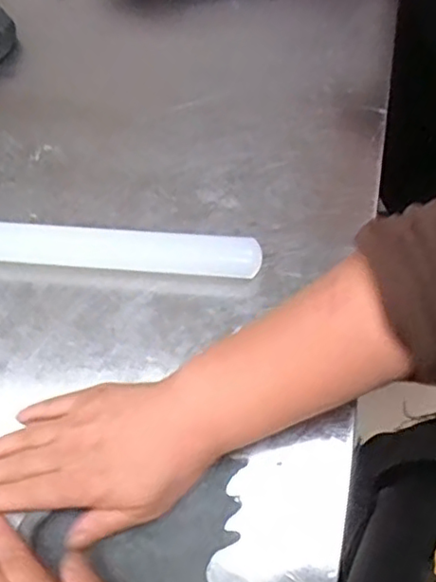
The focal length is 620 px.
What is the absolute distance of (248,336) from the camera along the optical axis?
37.2 centimetres

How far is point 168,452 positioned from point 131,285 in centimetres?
14.9

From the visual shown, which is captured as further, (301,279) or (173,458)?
(301,279)

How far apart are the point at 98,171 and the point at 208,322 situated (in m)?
0.170

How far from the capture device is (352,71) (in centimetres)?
56.7

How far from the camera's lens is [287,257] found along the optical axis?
1.605 feet

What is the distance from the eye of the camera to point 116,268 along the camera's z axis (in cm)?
48.4

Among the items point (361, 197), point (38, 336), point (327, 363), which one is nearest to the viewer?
point (327, 363)

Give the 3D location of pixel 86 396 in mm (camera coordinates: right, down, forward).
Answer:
(-86, 69, 409)

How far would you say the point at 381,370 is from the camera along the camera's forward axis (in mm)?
343

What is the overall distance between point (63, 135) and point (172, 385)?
27.5cm

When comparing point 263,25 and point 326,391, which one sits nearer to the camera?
point 326,391

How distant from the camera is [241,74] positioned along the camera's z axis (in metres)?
0.567

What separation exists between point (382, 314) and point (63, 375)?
0.775 feet

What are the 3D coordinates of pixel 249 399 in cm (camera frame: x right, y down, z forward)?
(1.8, 6.3, 36.7)

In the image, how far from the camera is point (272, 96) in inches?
21.79

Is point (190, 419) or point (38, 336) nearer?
point (190, 419)

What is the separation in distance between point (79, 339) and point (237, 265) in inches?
5.15

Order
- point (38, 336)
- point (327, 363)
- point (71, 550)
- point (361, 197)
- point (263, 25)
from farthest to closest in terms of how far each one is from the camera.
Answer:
1. point (263, 25)
2. point (361, 197)
3. point (38, 336)
4. point (71, 550)
5. point (327, 363)

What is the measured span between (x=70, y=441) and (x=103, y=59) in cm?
36.3

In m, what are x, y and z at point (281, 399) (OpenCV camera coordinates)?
(0.036, 0.062, 0.362)

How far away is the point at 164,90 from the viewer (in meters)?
0.557

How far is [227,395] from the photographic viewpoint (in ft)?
1.212
